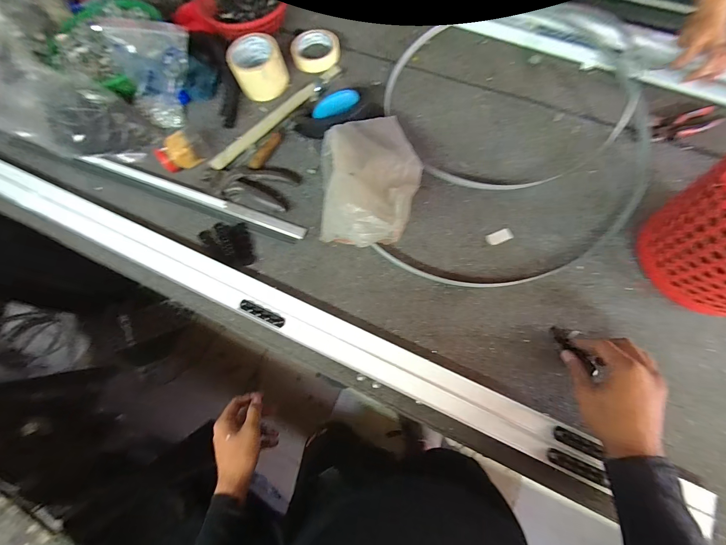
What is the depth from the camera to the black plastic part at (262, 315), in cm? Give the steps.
Opposite edges: (239, 303), (284, 324)
Physical size across the line of sight ≈ 7.9 cm
Apparent size = √((284 − 239)² + (324 − 303)²) = 50 px
Focal length ≈ 320 px
Distance = focal length × physical size / apparent size = 320 × 7.9 / 50 = 50.6 cm
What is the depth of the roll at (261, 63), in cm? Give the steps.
Opposite edges: (243, 35), (275, 99)
Physical size across the line of sight ≈ 14.3 cm
Apparent size = √((275 − 243)² + (99 − 35)²) = 72 px
Distance = focal length × physical size / apparent size = 320 × 14.3 / 72 = 63.6 cm
